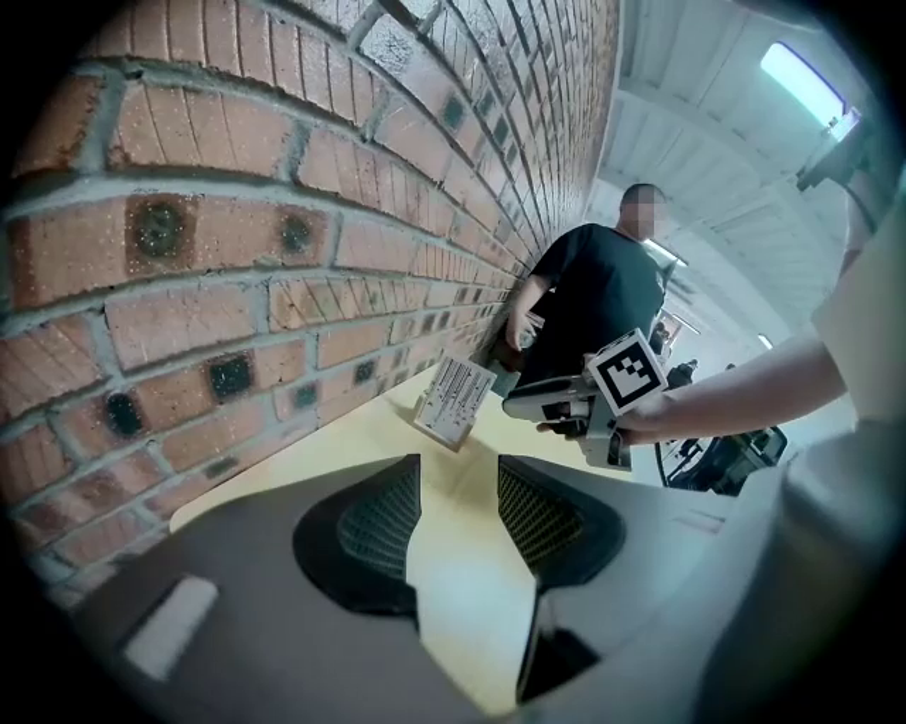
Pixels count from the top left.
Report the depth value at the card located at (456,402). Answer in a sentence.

Seen from the camera, the card located at (456,402) lies at a depth of 0.340 metres.

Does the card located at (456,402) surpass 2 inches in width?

Yes.

